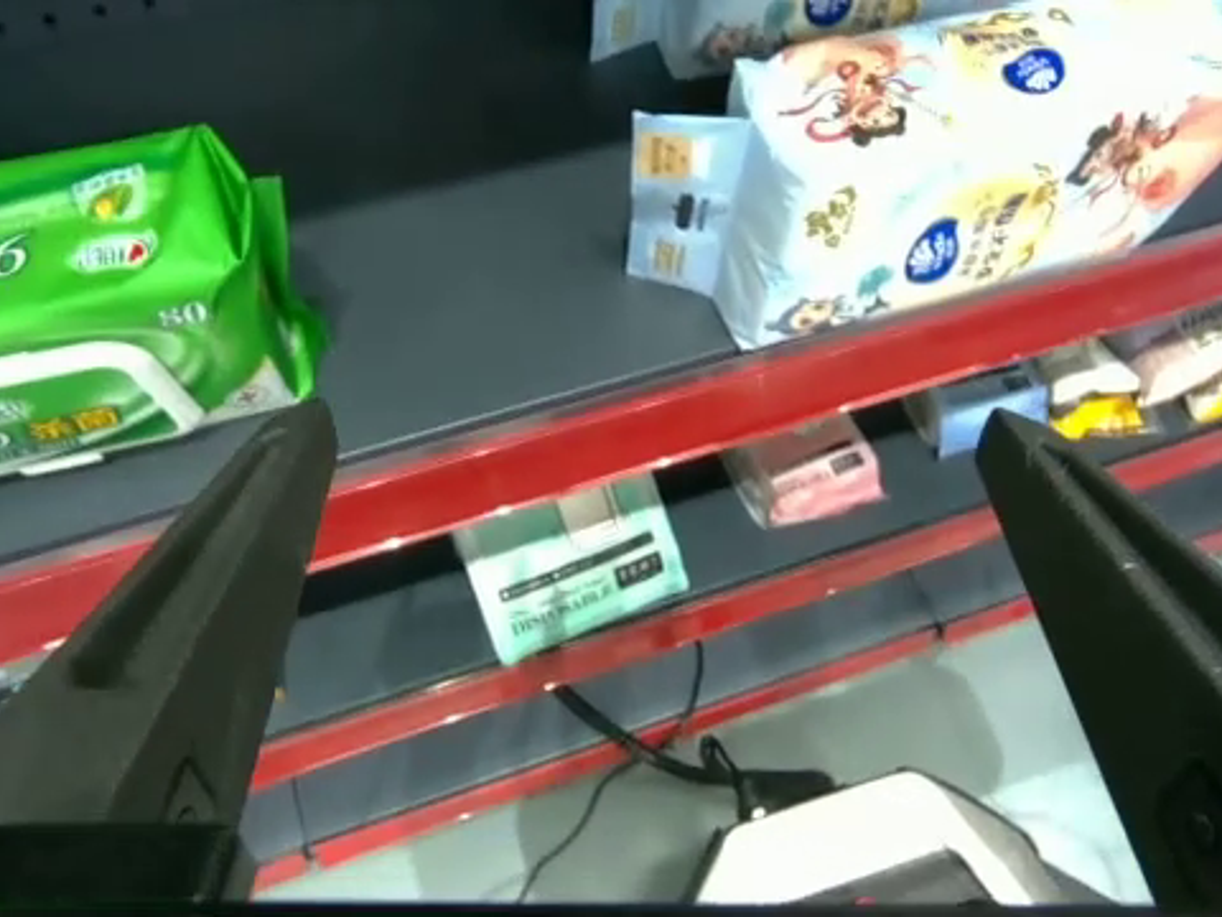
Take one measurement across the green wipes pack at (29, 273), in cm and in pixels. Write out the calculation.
Physical size ≈ 11.3 cm
Endpoints: (10, 161), (63, 467)
Size in pixels = √((63 − 10)² + (467 − 161)²) = 311 px
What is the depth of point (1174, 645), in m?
0.09
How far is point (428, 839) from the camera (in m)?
1.15
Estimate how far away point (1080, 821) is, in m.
1.21
